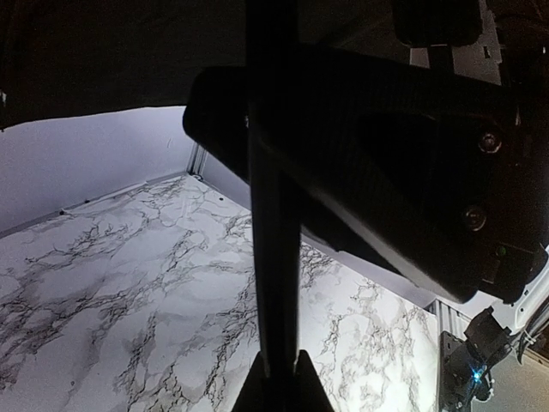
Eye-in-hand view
(1) What is the distance between the camera and pixel <208, 393> (inches)?
Solution: Its depth is about 11in.
(2) Pixel <79, 274> and pixel <120, 116>: distance (inches)?
Solution: Just about 12in.
(3) How much further from the lens than pixel <444, 272> is pixel <38, 324> (inches)?
Solution: I'd say 8in.
(4) depth from camera for pixel <27, 248>
Report lengths in inches.
Solution: Around 13in.
(5) From the camera's point of view, is pixel <120, 116> or pixel <79, 274> farther away?
Solution: That would be pixel <120, 116>.
(6) Depth to pixel <34, 257>, please. Report lengths in inches.
Solution: It's 13in away.
